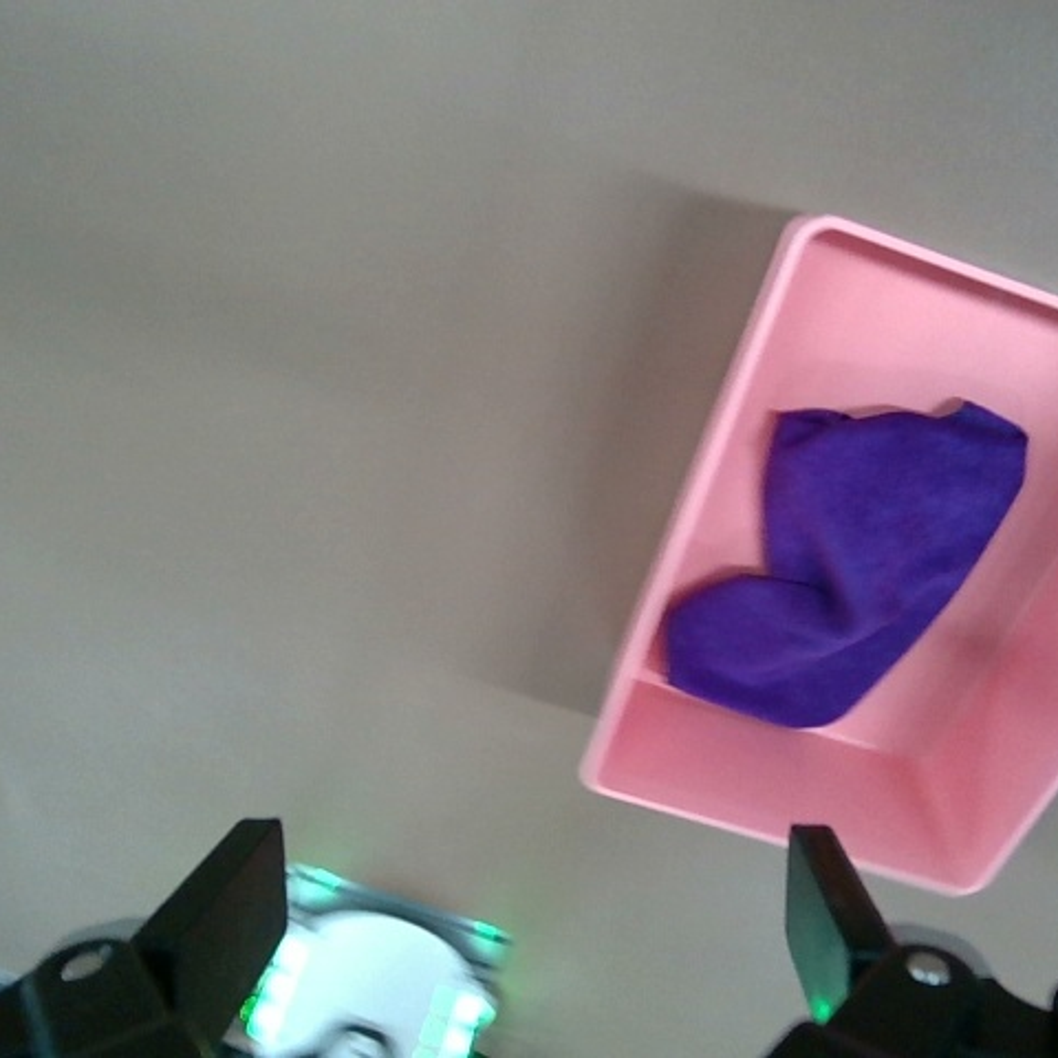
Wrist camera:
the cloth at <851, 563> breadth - 0.120 m
